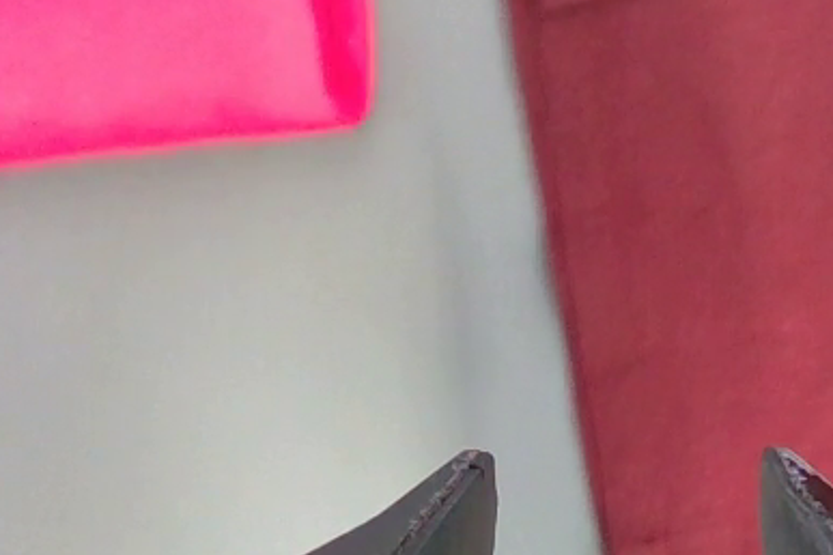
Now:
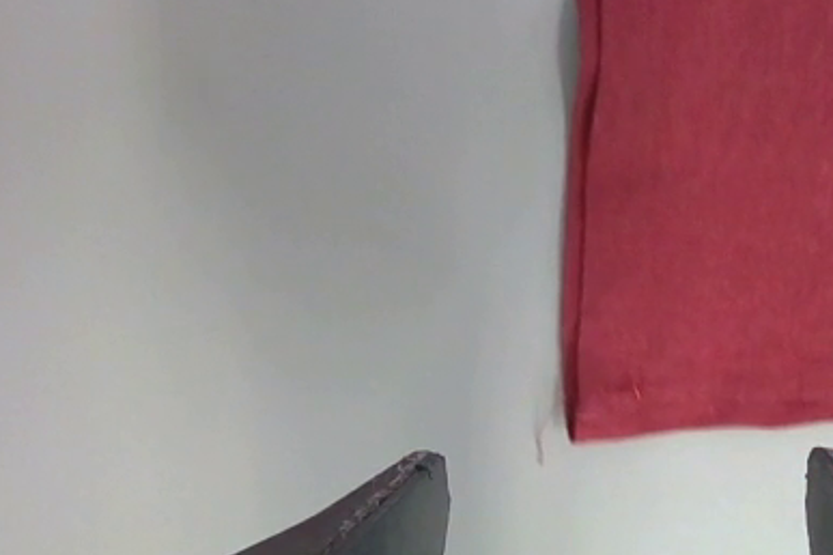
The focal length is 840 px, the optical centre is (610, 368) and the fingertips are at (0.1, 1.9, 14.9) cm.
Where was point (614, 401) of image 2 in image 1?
[646, 554]
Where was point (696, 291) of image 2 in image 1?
[699, 448]
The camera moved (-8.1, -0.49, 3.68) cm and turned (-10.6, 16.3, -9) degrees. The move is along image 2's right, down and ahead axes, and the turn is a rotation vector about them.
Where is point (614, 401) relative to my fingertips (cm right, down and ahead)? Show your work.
In image 1: (646, 554)
Lens distortion: small
Without the rotation = (646, 554) rotated by (10.6, -16.3, 9) degrees = (387, 383)
Shift in x = 387 - 614 = -227 px
Pixels from centre = 387 - 610 = -223 px
Depth = (focal length * move right - pixels from centre * move ahead) / shift = (840 * (-8.1) - (-223) * 3.68) / (-227) = (-6804 - (-820.64)) / (-227) = -5983.36 / (-227) = 26.4 cm
Right of the camera = (x - centre x) * depth / focal length = (614 - 610) * 26.4 / 840 = 0.1 cm
Down from the camera = (y - centre y) * depth / focal length = (401 - 368) * 26.4 / 840 = 1.0 cm
Offset = (right, down, depth) - fingertips = (0.1, 1.0, 26.4) - (0.1, 1.9, 14.9) = (0.0, -0.9, 11.5) cm
If I closed now, would that point be between the fingertips? no
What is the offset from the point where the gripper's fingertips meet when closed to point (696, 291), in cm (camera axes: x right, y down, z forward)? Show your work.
In image 1: (699, 448)
Lens distortion: small
Without the rotation = (699, 448) rotated by (10.6, -16.3, 9) degrees = (457, 286)
Shift in x = 457 - 696 = -239 px
Pixels from centre = 457 - 610 = -153 px
Depth = (focal length * move right - pixels from centre * move ahead) / shift = (840 * (-8.1) - (-153) * 3.68) / (-239) = (-6804 - (-563.04)) / (-239) = -6240.96 / (-239) = 26.1 cm
Right of the camera = (x - centre x) * depth / focal length = (696 - 610) * 26.1 / 840 = 2.7 cm
Down from the camera = (y - centre y) * depth / focal length = (291 - 368) * 26.1 / 840 = -2.4 cm
Offset = (right, down, depth) - fingertips = (2.7, -2.4, 26.1) - (0.1, 1.9, 14.9) = (2.6, -4.3, 11.2) cm
If I closed now, would that point be between the fingertips? no
